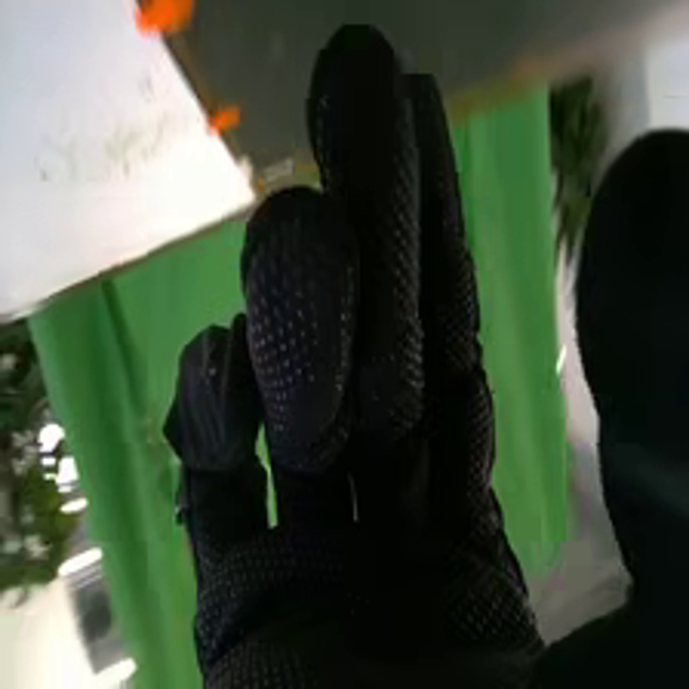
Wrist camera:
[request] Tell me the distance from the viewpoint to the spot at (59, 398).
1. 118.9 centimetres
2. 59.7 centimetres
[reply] 1
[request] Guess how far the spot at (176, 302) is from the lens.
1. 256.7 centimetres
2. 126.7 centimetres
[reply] 2
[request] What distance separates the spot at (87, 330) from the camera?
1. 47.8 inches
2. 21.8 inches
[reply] 1
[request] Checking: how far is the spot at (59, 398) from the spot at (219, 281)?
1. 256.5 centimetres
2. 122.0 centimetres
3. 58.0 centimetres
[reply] 3
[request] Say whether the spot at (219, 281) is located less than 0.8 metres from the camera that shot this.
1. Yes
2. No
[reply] 2
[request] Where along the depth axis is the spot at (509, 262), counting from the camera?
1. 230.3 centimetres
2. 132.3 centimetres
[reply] 2
